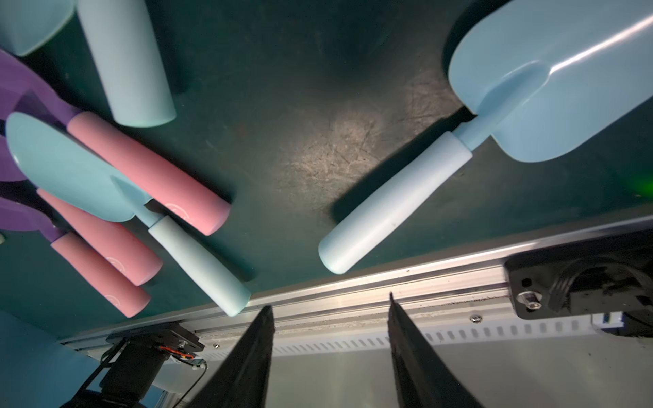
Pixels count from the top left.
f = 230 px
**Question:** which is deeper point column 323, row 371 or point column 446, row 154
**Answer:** Point column 323, row 371

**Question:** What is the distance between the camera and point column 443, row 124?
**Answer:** Approx. 11.9 centimetres

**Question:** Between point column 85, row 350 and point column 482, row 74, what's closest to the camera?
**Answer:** Point column 482, row 74

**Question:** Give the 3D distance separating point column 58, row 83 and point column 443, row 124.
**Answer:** Approx. 22.6 centimetres

